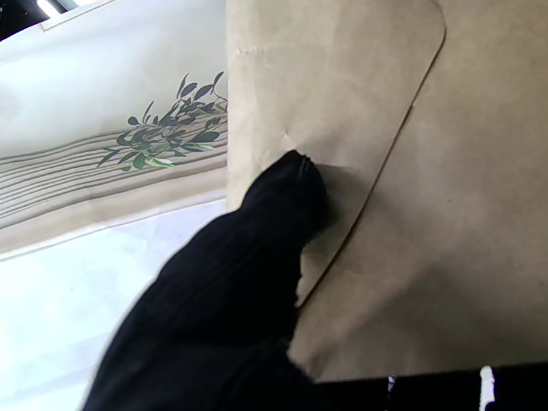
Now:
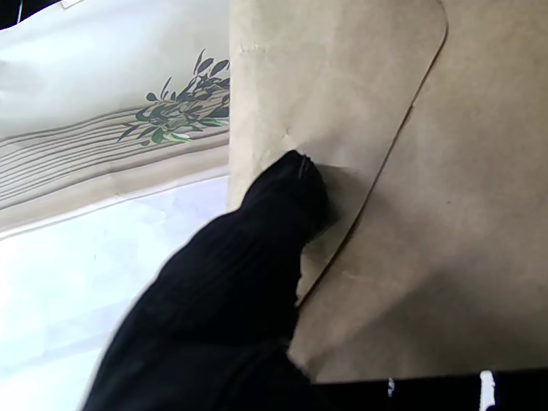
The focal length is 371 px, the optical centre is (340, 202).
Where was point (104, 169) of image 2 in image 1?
[83, 195]
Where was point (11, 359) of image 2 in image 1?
out of view
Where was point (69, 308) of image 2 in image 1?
[44, 342]
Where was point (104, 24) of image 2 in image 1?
[85, 47]
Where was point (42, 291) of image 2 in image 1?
[15, 325]
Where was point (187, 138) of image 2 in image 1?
[169, 163]
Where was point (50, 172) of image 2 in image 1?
[26, 199]
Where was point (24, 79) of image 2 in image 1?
[0, 101]
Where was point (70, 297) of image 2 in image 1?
[45, 331]
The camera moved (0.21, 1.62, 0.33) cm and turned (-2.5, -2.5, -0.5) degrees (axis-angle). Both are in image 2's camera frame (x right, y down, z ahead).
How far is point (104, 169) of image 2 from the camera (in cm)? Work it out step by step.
Same point in image 1: (83, 195)
Lens distortion: small
With the camera's turn undone = (83, 195) rotated by (2.5, 2.5, 0.5) degrees = (106, 177)
Disparity in y = 177 - 169 = 8 px, too small to triangulate
Estimated depth ≈ 70.1 cm
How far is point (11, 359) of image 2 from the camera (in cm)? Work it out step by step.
Same point in image 1: out of view, so can't triangulate
Estimated depth ≈ 51.8 cm
